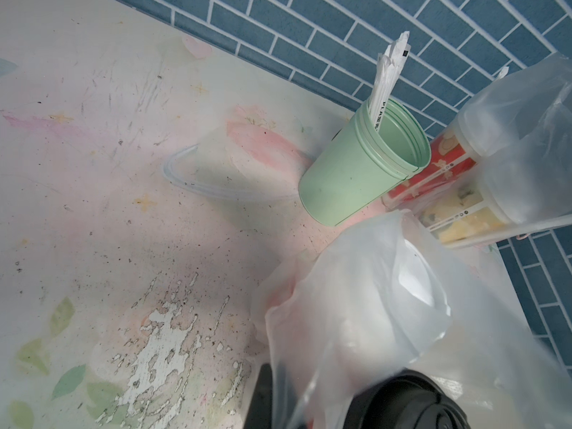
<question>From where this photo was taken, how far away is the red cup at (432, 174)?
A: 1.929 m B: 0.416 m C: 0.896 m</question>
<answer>B: 0.416 m</answer>
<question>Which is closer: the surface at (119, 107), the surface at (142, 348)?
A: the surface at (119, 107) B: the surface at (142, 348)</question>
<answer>B: the surface at (142, 348)</answer>
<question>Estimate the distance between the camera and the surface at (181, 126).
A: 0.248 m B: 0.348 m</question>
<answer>B: 0.348 m</answer>
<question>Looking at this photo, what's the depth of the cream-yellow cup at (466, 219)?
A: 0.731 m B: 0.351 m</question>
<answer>B: 0.351 m</answer>
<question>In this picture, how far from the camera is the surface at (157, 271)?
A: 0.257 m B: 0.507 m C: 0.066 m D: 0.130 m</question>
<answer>A: 0.257 m</answer>
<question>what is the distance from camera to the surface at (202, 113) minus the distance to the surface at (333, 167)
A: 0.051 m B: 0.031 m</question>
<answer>A: 0.051 m</answer>
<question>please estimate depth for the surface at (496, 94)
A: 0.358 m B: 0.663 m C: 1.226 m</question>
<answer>A: 0.358 m</answer>
